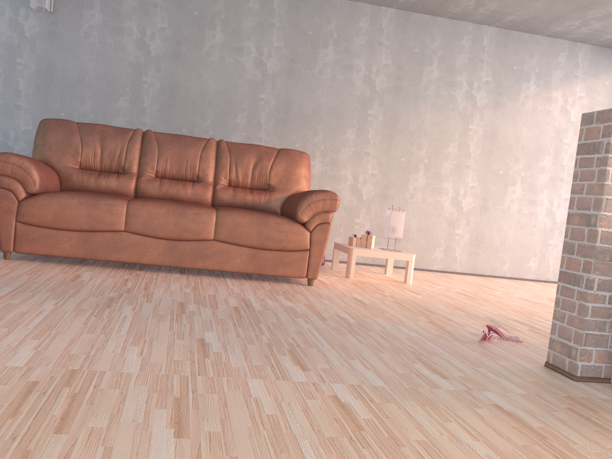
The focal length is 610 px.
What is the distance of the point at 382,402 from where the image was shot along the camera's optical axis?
72.4 inches

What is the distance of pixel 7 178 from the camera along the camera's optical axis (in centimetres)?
369

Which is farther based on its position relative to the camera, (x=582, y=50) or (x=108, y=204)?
(x=582, y=50)

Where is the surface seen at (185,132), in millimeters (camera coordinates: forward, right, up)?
(5576, -1093, 882)

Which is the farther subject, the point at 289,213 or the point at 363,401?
the point at 289,213

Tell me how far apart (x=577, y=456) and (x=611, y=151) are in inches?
49.1

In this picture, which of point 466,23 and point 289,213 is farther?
point 466,23

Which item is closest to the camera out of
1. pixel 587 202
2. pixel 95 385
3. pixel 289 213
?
pixel 95 385

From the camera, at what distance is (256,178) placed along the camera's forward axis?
15.4 ft

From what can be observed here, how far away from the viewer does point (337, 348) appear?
2453 millimetres

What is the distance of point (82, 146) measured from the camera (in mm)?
4431

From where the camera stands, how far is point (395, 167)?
19.7 ft

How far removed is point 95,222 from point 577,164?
274 cm

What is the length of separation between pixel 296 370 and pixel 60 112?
4.18 m

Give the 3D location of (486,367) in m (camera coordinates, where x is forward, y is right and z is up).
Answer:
(2.43, 0.72, -0.55)

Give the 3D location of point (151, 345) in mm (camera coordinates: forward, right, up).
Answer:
(2180, -553, -414)

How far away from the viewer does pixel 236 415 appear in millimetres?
1597

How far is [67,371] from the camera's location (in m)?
1.79

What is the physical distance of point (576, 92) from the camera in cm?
632

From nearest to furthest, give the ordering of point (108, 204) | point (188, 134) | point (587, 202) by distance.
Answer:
point (587, 202), point (108, 204), point (188, 134)

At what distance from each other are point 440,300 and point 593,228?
1880mm

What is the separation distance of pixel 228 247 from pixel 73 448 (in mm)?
2716

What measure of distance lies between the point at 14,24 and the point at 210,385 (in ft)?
15.2
